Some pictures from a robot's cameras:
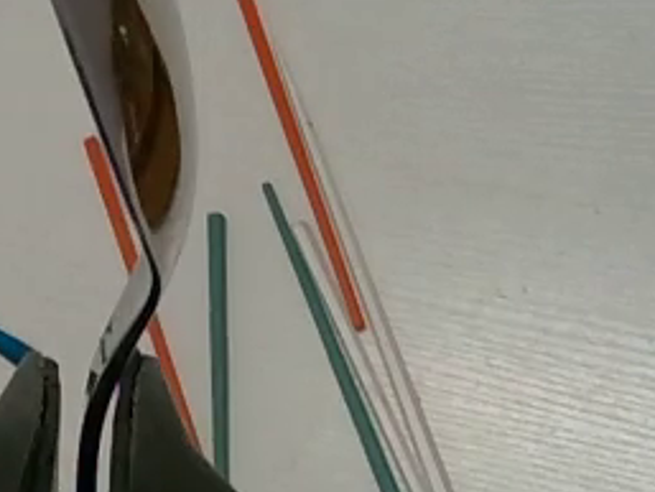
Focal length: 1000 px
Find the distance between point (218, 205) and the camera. 454 mm
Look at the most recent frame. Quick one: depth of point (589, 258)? 403 mm
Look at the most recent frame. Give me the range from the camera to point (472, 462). 388 mm
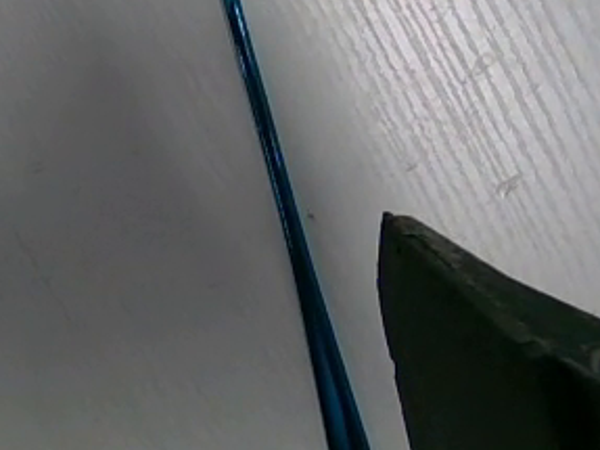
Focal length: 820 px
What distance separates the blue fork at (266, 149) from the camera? 217 mm
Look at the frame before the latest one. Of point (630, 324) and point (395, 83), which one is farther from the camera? point (395, 83)
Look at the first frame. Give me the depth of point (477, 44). 448 mm
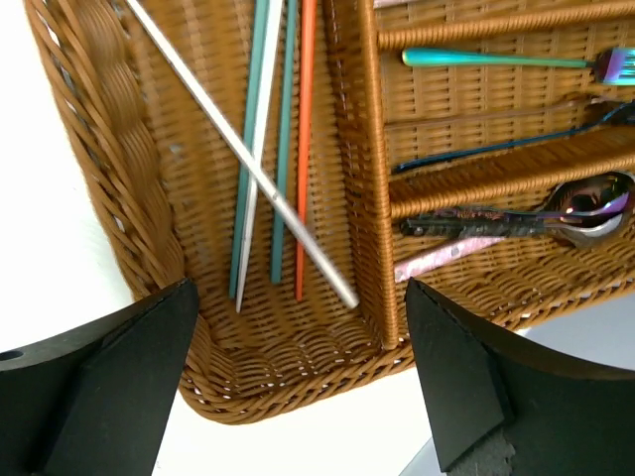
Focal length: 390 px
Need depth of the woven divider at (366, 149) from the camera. 201 mm
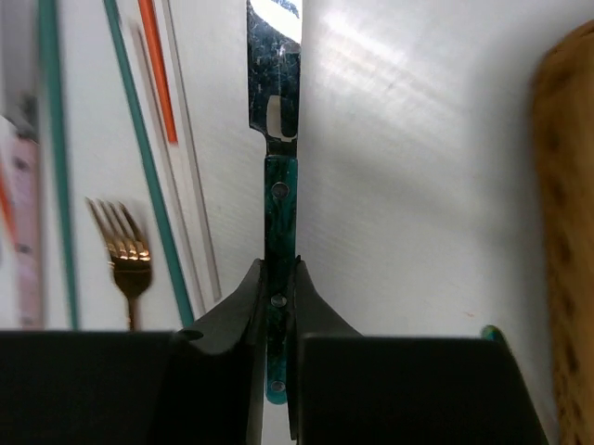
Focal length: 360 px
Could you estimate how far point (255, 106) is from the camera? 115 mm
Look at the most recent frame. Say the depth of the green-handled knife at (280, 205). 125 mm
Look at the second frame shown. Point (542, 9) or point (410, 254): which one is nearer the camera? point (410, 254)
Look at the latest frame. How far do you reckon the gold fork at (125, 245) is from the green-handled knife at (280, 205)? 109 mm
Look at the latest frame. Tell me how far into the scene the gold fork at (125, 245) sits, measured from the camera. 191 mm
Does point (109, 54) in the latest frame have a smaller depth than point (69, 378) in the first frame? yes
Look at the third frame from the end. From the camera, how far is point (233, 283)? 229 mm
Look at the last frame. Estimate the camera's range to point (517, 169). 167 mm
